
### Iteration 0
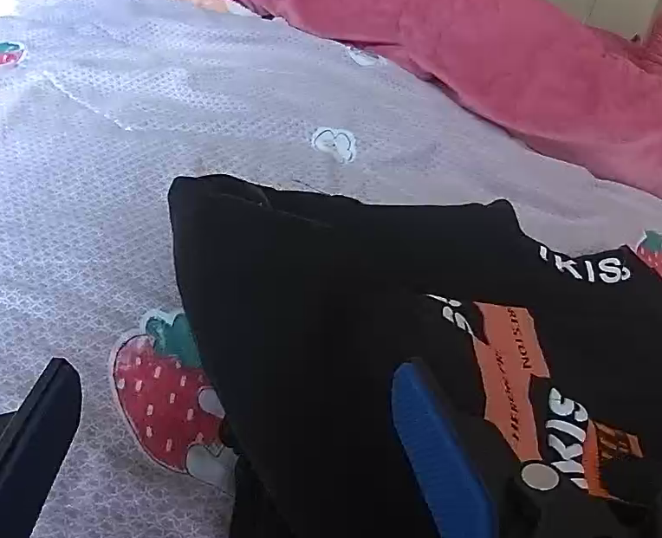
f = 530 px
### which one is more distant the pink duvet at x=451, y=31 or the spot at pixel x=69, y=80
pink duvet at x=451, y=31

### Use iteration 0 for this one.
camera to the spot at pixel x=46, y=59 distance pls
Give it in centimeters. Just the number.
34.2


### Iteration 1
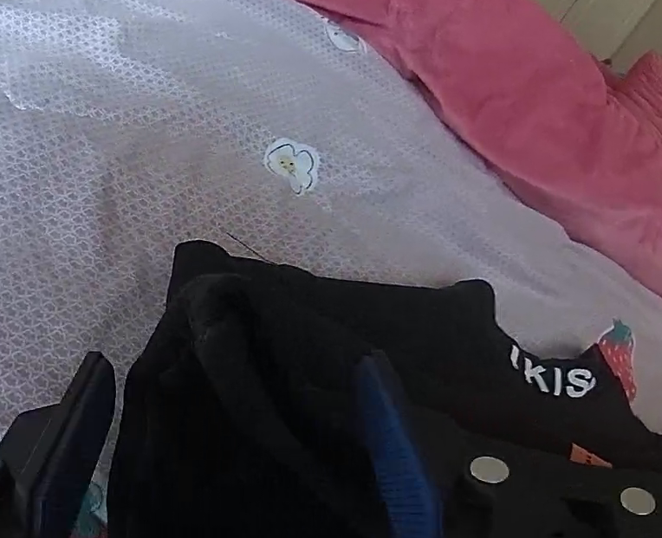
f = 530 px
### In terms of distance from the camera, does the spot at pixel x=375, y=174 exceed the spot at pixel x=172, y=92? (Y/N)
Y


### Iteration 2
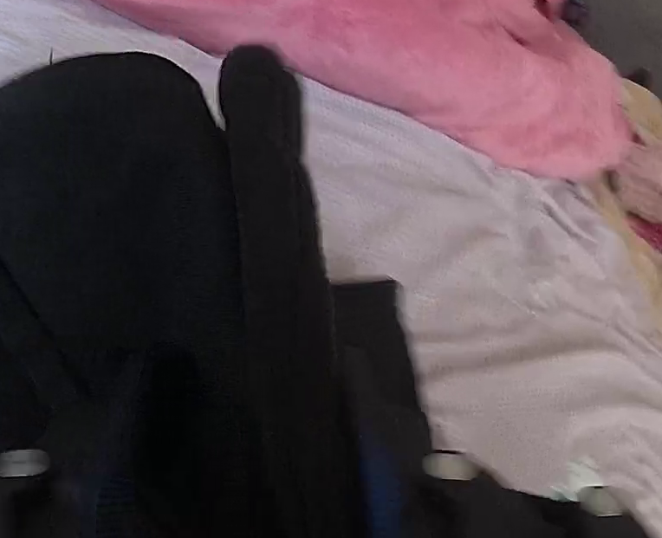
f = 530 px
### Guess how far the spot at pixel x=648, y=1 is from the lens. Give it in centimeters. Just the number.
123.6

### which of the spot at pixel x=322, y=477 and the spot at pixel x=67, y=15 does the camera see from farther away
spot at pixel x=67, y=15

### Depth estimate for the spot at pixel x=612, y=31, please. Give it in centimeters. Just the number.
130.8

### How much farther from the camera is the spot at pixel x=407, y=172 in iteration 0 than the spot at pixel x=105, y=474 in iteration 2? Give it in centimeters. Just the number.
30.4

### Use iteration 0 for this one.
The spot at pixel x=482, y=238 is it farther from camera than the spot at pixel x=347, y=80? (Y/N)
N

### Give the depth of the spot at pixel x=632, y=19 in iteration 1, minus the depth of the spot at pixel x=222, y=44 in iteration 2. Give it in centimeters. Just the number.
201.0

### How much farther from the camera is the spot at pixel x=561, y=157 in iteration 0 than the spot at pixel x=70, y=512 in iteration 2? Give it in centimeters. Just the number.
44.1

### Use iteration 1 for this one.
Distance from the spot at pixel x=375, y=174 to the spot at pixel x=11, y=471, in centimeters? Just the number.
28.3

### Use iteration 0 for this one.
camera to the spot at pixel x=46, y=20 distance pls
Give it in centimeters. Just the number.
40.3

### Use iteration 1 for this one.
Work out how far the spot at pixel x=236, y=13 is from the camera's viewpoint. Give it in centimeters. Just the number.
35.1

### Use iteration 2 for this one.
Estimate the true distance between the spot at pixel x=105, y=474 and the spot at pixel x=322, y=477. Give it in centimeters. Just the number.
4.3

